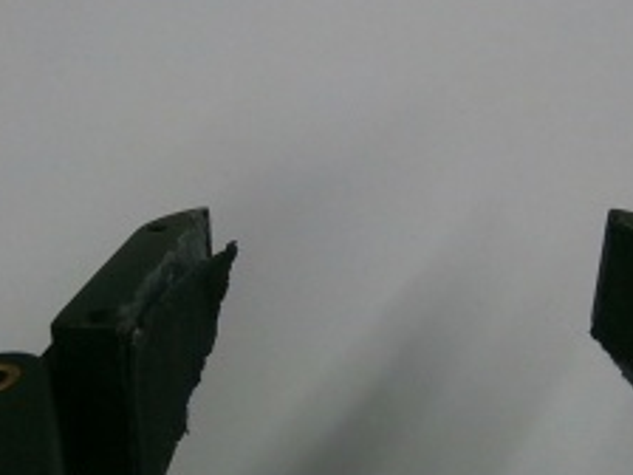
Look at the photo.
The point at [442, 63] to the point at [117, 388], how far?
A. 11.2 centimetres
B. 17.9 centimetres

B. 17.9 centimetres

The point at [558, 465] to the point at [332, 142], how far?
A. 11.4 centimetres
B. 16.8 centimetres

A. 11.4 centimetres

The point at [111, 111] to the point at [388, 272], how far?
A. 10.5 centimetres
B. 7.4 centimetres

A. 10.5 centimetres

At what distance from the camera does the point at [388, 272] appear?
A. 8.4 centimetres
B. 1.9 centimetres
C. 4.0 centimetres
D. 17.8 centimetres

D. 17.8 centimetres

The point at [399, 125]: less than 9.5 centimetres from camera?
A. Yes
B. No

B. No

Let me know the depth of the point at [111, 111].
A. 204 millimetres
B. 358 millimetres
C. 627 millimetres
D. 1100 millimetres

A. 204 millimetres

